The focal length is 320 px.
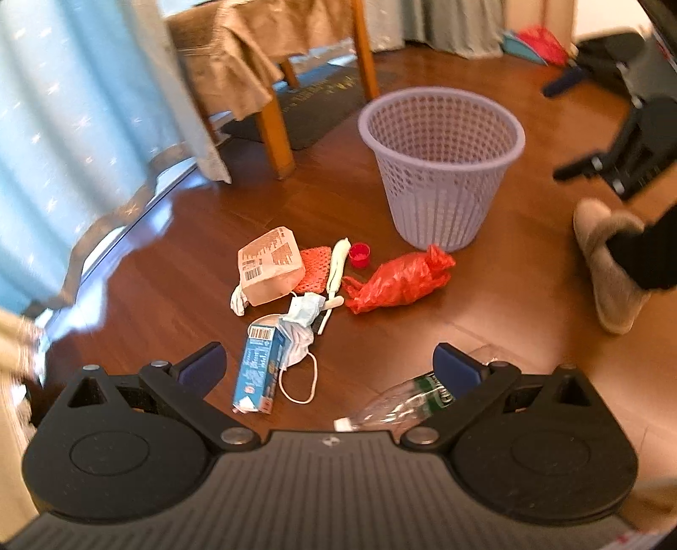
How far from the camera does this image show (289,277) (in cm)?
46.5

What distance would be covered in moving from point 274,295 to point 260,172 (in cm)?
39.9

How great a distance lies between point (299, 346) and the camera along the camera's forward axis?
0.451 m

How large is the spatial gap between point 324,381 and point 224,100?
52.2 cm

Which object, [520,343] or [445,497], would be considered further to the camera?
[520,343]

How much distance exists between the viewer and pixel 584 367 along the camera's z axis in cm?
35.6

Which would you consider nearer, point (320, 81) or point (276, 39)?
point (276, 39)

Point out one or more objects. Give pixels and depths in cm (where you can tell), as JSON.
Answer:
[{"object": "face mask", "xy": [301, 334], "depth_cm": 45.9}, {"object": "lilac mesh basket", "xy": [442, 169]}, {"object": "blue carton", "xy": [259, 367], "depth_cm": 40.8}, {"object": "wooden chair", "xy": [271, 84], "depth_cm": 46.9}, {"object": "crumpled red bag", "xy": [397, 279], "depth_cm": 44.7}, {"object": "clear plastic bottle", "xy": [393, 405]}]

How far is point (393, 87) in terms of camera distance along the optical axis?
943 mm

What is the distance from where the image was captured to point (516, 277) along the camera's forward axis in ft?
1.543

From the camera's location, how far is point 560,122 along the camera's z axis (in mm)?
728

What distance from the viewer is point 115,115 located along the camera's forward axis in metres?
0.560

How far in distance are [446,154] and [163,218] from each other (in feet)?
2.205

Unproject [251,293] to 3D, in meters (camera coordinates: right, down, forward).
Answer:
(-0.119, 0.036, 0.463)

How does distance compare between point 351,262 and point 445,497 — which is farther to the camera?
point 351,262

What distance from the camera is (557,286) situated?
1.456ft

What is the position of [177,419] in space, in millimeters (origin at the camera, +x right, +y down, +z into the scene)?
(-39, 38, 67)

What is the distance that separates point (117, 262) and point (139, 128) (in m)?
0.346
